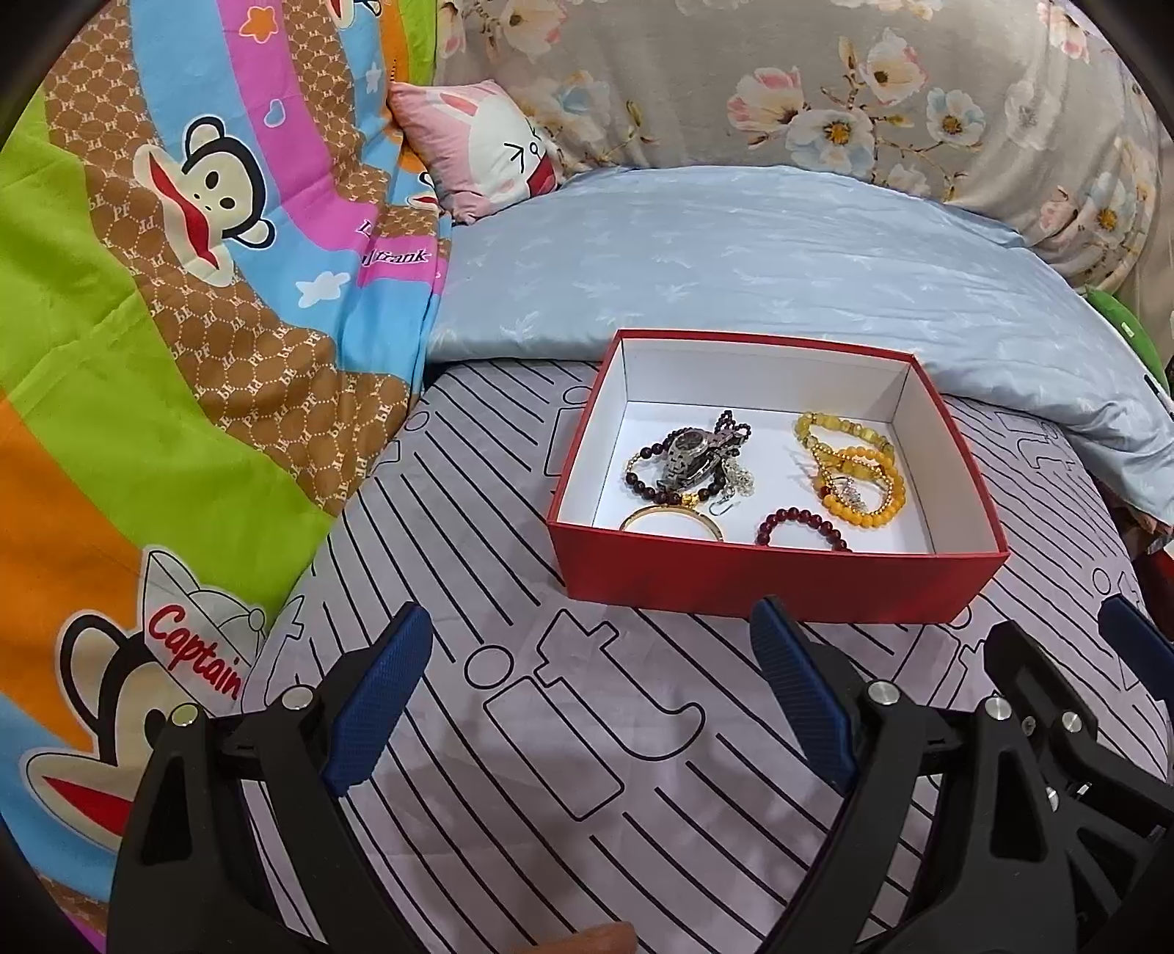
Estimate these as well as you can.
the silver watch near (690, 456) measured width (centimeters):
3.2
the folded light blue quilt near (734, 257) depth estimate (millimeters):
474
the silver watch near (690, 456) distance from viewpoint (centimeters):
27.4
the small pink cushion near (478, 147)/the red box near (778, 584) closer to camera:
red box
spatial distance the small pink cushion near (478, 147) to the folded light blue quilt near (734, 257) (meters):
0.566
